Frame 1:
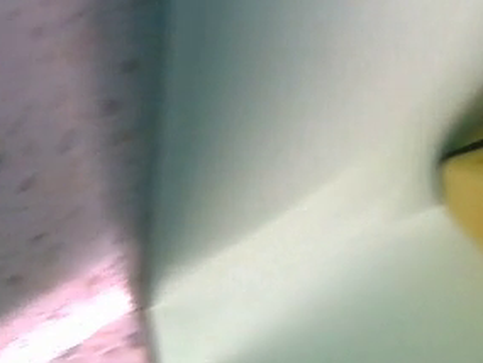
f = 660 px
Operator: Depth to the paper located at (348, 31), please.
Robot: 13.3 cm
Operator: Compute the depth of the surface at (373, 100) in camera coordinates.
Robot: 13.9 cm
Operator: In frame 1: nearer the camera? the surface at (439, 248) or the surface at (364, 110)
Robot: the surface at (364, 110)
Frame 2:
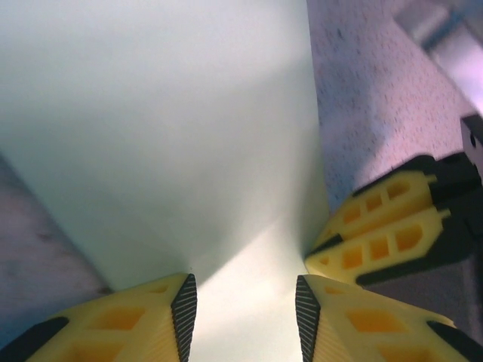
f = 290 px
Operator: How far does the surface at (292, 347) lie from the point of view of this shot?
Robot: 13.9 cm
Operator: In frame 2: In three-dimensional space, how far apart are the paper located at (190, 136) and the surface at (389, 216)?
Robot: 8.7 cm
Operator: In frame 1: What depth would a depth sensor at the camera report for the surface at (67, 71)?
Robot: 10.6 cm
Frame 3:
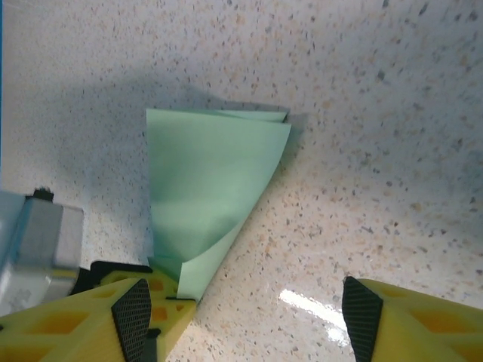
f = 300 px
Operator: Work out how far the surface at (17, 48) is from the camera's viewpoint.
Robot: 49.9 cm
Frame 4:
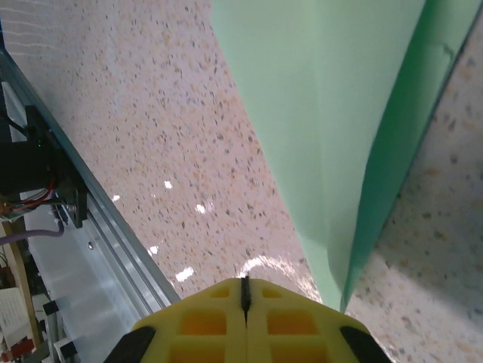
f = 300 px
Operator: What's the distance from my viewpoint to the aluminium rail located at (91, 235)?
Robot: 34.7 cm
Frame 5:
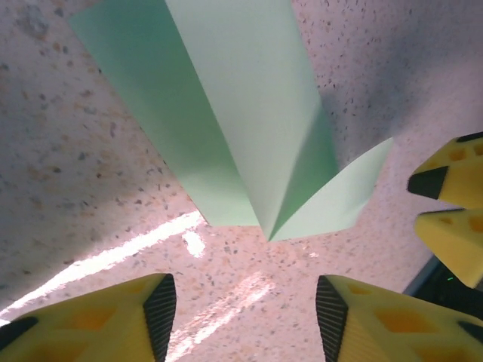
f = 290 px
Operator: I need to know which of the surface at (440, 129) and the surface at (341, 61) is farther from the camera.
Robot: the surface at (440, 129)
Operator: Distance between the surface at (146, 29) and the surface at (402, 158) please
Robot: 24.9 cm
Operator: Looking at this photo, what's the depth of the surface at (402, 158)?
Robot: 27.0 cm
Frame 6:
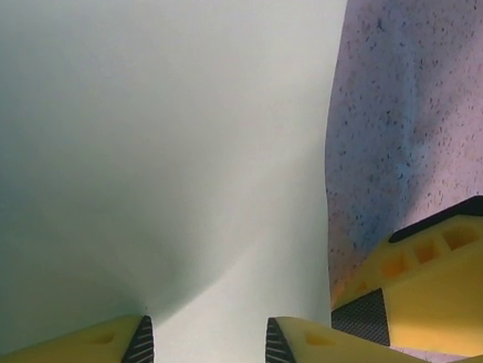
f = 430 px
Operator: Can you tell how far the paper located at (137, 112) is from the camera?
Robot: 8.6 cm
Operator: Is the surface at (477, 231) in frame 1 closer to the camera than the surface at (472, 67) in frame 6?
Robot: yes
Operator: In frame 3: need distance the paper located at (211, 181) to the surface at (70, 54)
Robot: 29.0 cm
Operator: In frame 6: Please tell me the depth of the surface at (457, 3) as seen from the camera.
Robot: 20.9 cm
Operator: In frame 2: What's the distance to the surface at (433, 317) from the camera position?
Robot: 6.2 cm
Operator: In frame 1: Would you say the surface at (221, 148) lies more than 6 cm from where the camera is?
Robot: yes
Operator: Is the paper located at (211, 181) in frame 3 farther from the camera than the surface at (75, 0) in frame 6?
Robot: yes
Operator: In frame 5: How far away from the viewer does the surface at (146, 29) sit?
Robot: 10.4 cm
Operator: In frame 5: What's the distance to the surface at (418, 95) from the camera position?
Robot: 26.6 cm
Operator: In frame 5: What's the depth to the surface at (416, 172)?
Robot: 18.5 cm
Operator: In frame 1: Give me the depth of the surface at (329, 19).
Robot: 13.0 cm
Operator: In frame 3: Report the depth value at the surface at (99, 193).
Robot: 30.7 cm
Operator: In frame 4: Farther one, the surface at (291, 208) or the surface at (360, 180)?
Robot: the surface at (291, 208)
